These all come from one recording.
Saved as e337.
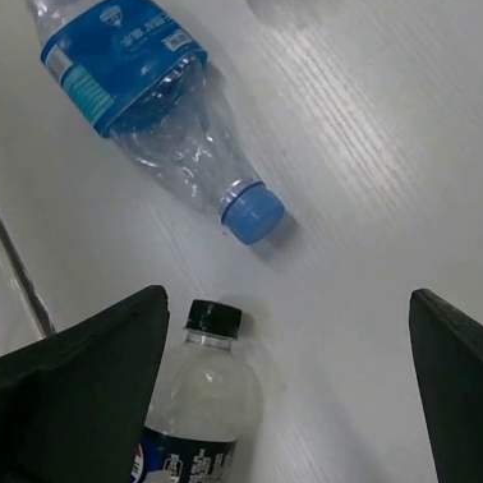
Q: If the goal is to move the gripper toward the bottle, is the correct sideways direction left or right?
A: left
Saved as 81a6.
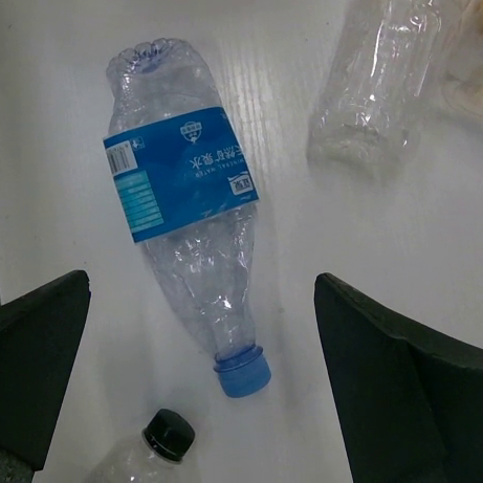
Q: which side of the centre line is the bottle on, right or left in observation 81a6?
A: left
